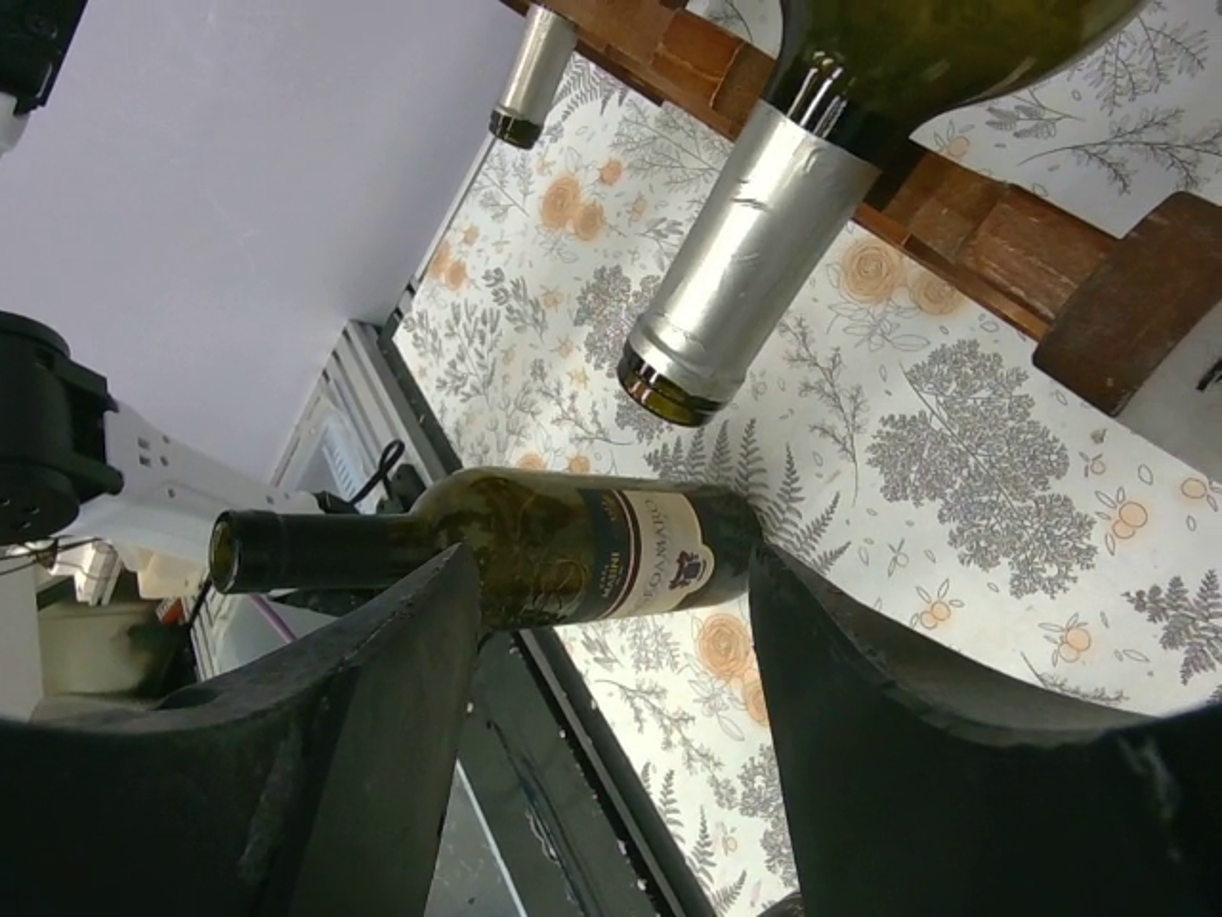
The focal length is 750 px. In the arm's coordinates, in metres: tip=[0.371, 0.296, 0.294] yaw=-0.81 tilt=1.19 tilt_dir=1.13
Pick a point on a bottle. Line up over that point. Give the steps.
Bottle: pixel (867, 67)
Going straight down, the gripper lands at: (1007, 580)
Gap right in the picture ~ 0.059 m (measured in the arm's xy plane; from this camera angle, the point appears left of the landing spot)
Gap up in the picture ~ 0.082 m
Picture right, in the arm's axes = (cos(yaw), sin(yaw)) = (cos(-0.81), sin(-0.81)) = (0.689, -0.724)
Picture up, in the arm's axes = (-sin(yaw), cos(yaw)) = (0.724, 0.689)
Move = gap right * picture right + gap up * picture up = 0.059 * (0.689, -0.724) + 0.082 * (0.724, 0.689) = (0.100, 0.014) m
New position = tip + move = (0.371, 0.296) + (0.100, 0.014) = (0.471, 0.310) m
Length of the move = sqrt(0.100**2 + 0.014**2) = 0.101 m
Lined up before the move (within 0.02 m)? 0.101 >= 0.02, so no
